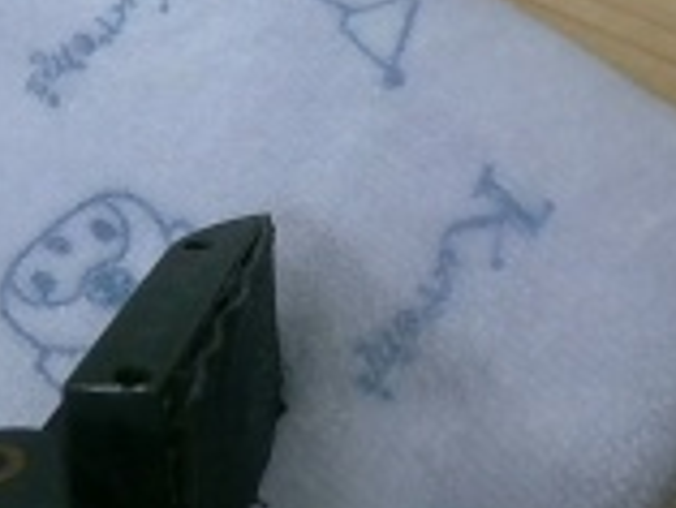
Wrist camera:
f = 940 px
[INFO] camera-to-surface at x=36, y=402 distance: 9.8 centimetres.
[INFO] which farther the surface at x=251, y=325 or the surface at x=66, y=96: The surface at x=66, y=96.
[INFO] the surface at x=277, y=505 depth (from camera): 8.2 centimetres.
